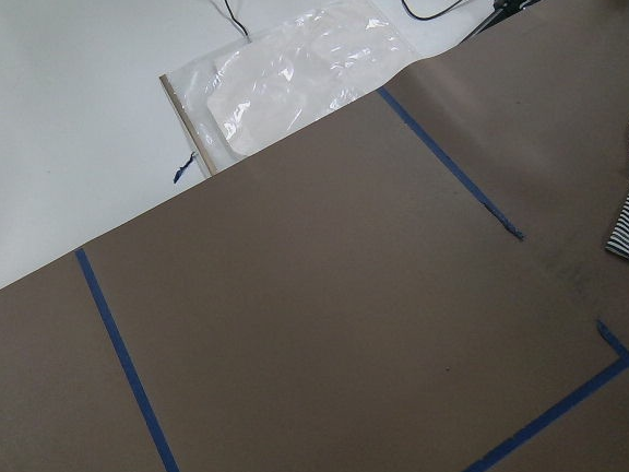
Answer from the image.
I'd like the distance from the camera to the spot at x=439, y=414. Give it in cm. I'd estimate 45.2 centimetres.
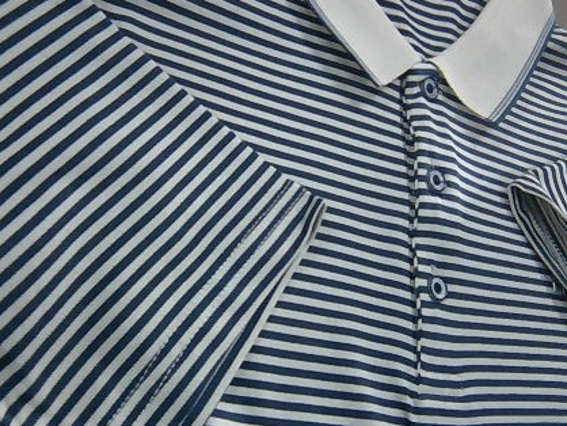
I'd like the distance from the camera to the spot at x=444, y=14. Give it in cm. I'd estimate 34.0 centimetres.
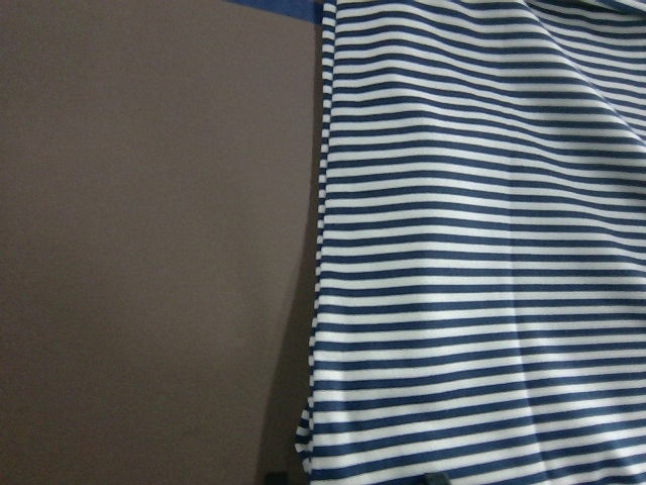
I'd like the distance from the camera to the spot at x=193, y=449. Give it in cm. I'd estimate 15.5 centimetres.
